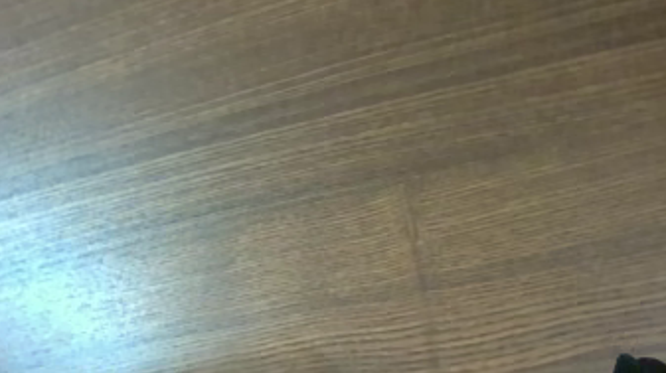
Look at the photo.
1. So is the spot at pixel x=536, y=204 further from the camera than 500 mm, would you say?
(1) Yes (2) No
(2)
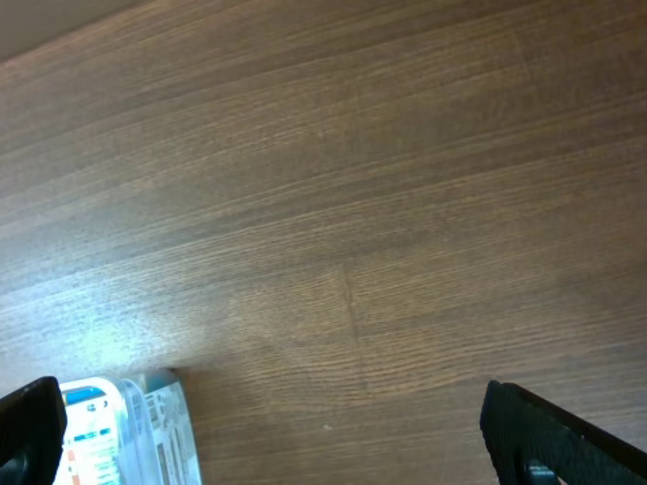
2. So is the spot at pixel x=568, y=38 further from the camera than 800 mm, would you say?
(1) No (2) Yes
(1)
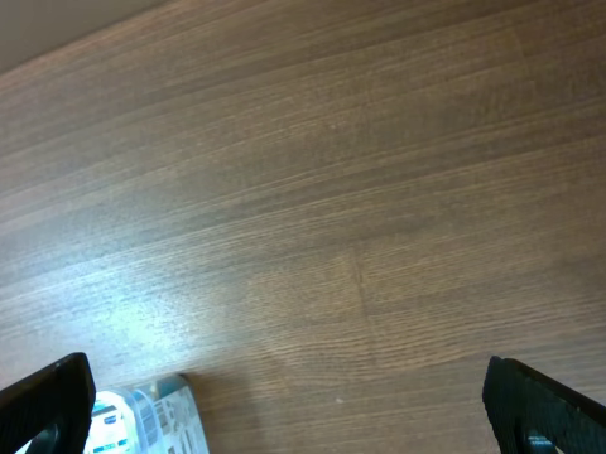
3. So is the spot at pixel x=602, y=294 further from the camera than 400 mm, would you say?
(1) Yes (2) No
(2)
